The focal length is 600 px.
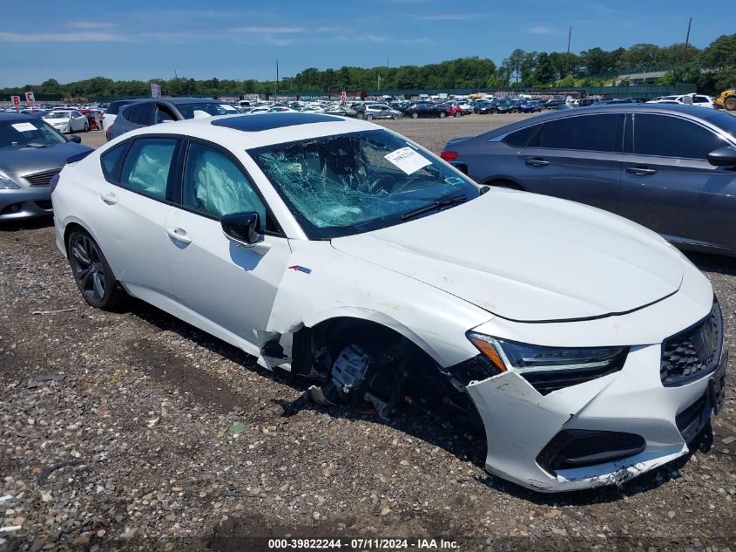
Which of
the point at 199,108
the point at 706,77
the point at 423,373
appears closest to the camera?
the point at 423,373

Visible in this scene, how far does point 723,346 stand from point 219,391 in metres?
2.80

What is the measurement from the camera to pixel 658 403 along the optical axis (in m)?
2.45

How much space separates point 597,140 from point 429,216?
10.8ft

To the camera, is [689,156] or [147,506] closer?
[147,506]

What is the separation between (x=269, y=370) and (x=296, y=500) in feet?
3.27

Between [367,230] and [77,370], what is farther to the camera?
[77,370]

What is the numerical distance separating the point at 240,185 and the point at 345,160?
711mm

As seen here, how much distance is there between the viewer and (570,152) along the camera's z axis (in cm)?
611

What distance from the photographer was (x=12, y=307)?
5.25m

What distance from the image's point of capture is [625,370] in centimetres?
243

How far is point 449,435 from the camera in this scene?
3197 mm

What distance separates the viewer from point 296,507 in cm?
272

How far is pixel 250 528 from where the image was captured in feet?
8.59

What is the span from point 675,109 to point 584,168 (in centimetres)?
97

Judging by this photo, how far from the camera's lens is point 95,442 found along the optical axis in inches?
128

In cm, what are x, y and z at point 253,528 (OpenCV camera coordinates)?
(-50, 109, 262)

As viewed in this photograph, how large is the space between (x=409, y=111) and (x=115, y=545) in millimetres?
54528

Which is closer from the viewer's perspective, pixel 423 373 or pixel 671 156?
pixel 423 373

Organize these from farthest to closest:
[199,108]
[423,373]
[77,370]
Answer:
[199,108]
[77,370]
[423,373]

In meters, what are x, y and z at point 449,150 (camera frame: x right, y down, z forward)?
(0.95, -1.45, 6.96)

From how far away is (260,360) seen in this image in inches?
135

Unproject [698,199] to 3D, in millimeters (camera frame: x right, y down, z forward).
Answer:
(2937, -680, 5344)
